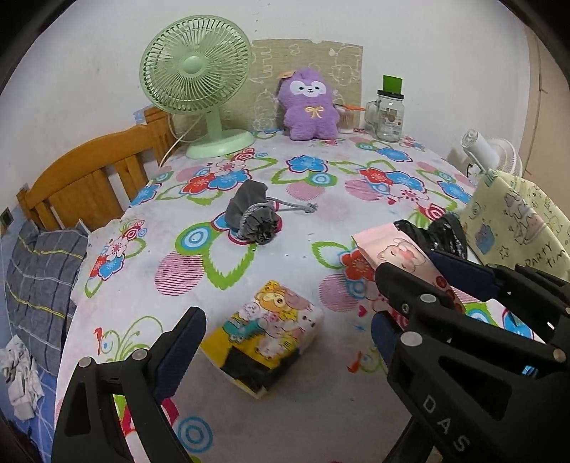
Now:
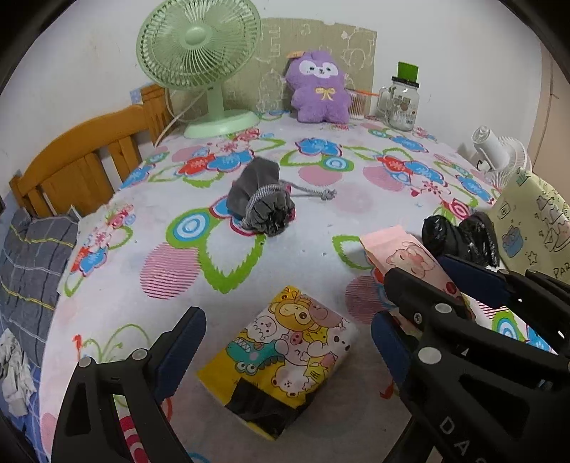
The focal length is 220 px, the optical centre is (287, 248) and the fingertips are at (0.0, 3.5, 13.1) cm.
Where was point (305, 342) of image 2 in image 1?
[281, 320]
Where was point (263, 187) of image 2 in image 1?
[253, 204]
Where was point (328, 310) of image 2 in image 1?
[300, 297]
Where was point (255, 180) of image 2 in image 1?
[246, 199]
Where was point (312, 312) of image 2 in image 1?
[287, 298]
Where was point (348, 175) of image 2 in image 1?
[331, 189]
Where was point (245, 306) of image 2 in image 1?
[238, 299]
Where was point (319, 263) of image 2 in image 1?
[299, 264]
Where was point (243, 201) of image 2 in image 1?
[237, 216]
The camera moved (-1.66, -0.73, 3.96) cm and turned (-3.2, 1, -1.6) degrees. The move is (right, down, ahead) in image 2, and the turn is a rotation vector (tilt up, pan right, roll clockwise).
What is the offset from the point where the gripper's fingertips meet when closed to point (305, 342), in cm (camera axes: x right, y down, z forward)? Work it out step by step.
Same point in image 1: (281, 320)
Lens distortion: small
Corrected for the turn = (281, 320) rotated by (3.2, -1, 1.6) degrees = (275, 306)
Shift in y = 306 - 342 = -36 px
Pixels from centre = 306 - 248 = 58 px
Depth = (focal length × move down - pixels from centre × move ahead) / shift = (220 × (-0.73) - 58 × 3.96) / (-36) = (-160.6 - 229.68) / (-36) = -390.28 / (-36) = 10.8 cm
Right of the camera ≈ 1.0 cm
Down from the camera ≈ 5.0 cm
From the fingertips = (right, down, depth) - fingertips = (1.0, 5.0, 10.8) - (0.0, 3.5, 13.1) = (1.0, 1.5, -2.3) cm
Between the fingers? yes
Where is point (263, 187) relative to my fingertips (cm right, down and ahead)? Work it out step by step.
Same point in image 1: (253, 204)
Lens distortion: small
Corrected for the turn = (253, 204) rotated by (3.2, -1, 1.6) degrees = (250, 190)
Shift in x = 250 - 263 = -13 px
Pixels from centre = 250 - 287 = -37 px
Depth = (focal length × move right - pixels from centre × move ahead) / shift = (220 × (-1.66) - (-37) × 3.96) / (-13) = (-365.2 - (-146.52)) / (-13) = -218.68 / (-13) = 16.8 cm
Right of the camera ≈ -1.9 cm
Down from the camera ≈ -4.9 cm
From the fingertips = (right, down, depth) - fingertips = (-1.9, -4.9, 16.8) - (0.0, 3.5, 13.1) = (-1.9, -8.4, 3.7) cm
Between the fingers? no
